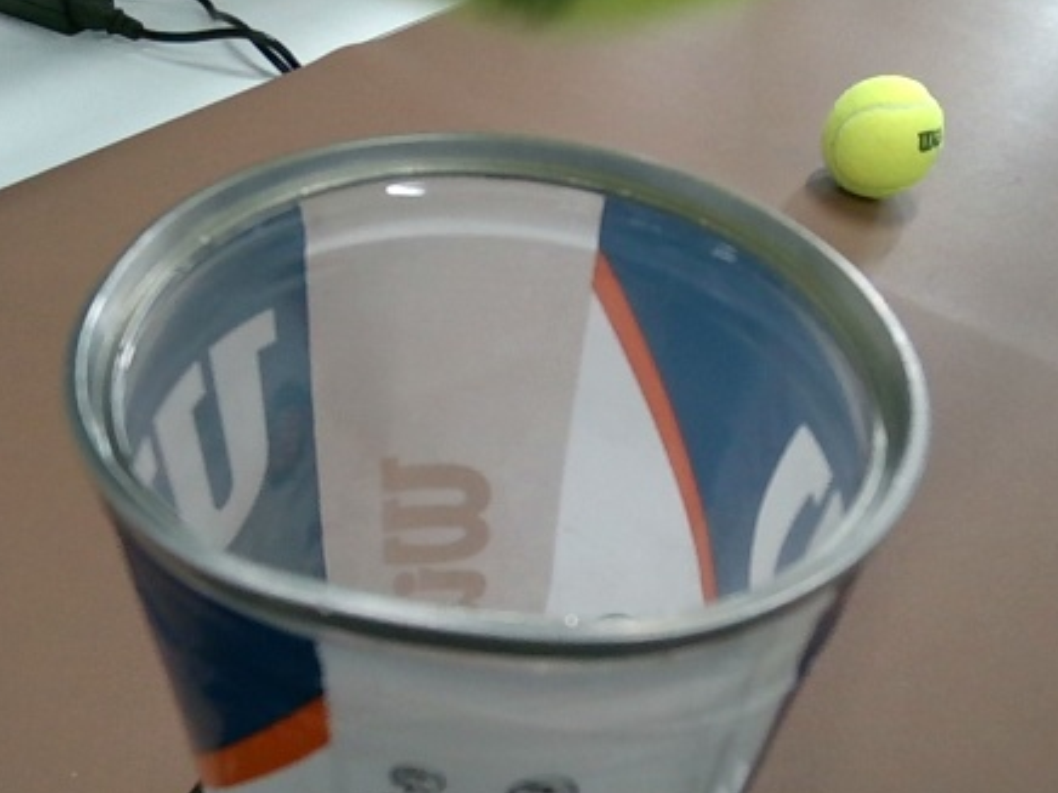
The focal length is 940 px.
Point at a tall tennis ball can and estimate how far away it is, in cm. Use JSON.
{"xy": [505, 452], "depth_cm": 15.5}
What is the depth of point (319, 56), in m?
0.623
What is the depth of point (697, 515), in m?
0.144
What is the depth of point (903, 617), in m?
0.339
